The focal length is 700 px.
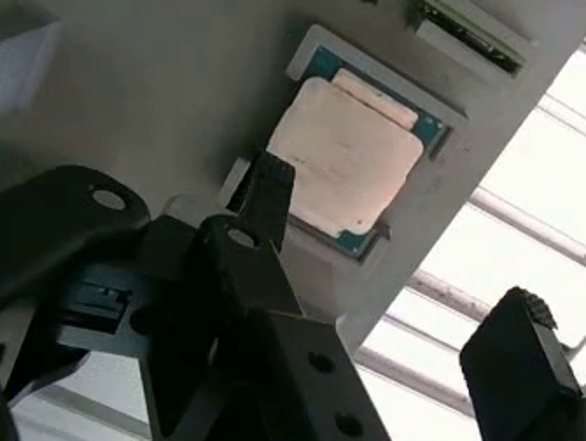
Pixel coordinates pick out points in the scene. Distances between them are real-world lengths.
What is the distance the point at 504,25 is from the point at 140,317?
0.457ft

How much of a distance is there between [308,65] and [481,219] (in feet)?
0.28

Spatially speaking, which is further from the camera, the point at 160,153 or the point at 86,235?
the point at 160,153

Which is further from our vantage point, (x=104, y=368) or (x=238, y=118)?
(x=104, y=368)

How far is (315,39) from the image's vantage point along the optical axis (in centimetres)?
21.1

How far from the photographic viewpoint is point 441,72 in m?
0.22

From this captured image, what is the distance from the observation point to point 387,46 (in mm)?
222

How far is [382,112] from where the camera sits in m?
0.22

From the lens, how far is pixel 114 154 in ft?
0.80

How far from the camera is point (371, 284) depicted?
0.25m

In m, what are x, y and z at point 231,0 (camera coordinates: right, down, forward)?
(-0.018, -0.067, 0.221)

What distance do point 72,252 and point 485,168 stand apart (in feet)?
0.55

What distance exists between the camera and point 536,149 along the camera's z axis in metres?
0.24

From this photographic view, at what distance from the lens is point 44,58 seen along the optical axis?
229mm

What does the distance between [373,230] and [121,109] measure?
0.09 metres

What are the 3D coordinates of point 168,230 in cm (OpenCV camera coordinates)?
(-2.1, 0.2, 12.1)

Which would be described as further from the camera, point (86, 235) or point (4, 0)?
point (4, 0)

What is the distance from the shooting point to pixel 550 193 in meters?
0.24

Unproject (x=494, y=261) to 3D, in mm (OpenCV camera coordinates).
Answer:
(75, 15, 253)

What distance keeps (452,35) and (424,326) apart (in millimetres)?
117

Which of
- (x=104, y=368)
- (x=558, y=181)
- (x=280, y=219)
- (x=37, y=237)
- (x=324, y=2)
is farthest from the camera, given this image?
(x=104, y=368)

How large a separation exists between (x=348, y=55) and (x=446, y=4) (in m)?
0.03

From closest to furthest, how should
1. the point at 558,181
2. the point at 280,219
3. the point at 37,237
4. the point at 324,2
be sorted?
1. the point at 37,237
2. the point at 280,219
3. the point at 324,2
4. the point at 558,181
